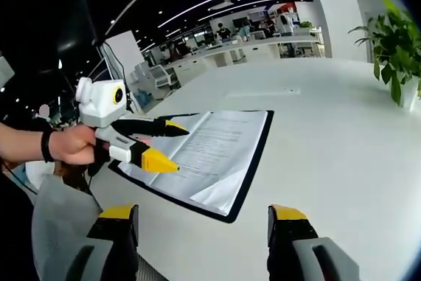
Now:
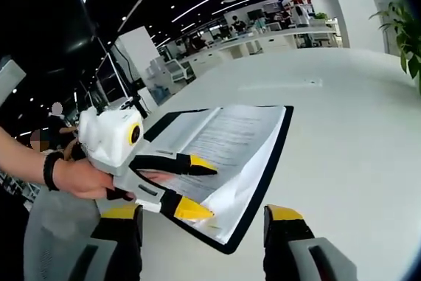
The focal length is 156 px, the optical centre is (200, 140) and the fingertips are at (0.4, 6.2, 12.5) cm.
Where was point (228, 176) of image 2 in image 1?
[221, 165]
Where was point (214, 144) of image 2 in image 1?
[209, 141]
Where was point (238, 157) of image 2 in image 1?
[229, 150]
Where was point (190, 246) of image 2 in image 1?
[186, 224]
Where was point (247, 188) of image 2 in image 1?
[238, 174]
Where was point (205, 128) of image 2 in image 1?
[199, 129]
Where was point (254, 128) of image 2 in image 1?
[241, 128]
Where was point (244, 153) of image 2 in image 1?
[234, 147]
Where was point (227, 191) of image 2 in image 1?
[223, 176]
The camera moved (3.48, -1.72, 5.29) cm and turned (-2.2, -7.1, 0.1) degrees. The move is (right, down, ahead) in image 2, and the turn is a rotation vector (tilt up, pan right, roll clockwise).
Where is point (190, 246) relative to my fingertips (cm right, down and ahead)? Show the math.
In image 1: (186, 224)
Lens distortion: too large to triangulate
Estimated depth: about 17.0 cm
Right of the camera: about -1.3 cm
Down from the camera: about 13.9 cm
From the fingertips = (right, down, depth) - fingertips = (-1.3, 13.9, 17.0) - (0.4, 6.2, 12.5) = (-1.7, 7.7, 4.5) cm
Would the fingertips close on that exact spot? no
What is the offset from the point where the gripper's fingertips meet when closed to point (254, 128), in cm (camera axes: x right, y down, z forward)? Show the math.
In image 1: (241, 128)
Lens distortion: small
With the camera's turn undone = (241, 128) rotated by (2.2, 7.1, -0.1) degrees = (263, 121)
Disparity in x = 263 - 254 = 9 px, too small to triangulate
Estimated depth: about 29.5 cm
Right of the camera: about 10.8 cm
Down from the camera: about -2.3 cm
From the fingertips = (right, down, depth) - fingertips = (10.8, -2.3, 29.5) - (0.4, 6.2, 12.5) = (10.4, -8.5, 17.0) cm
Would the fingertips close on that exact spot? no
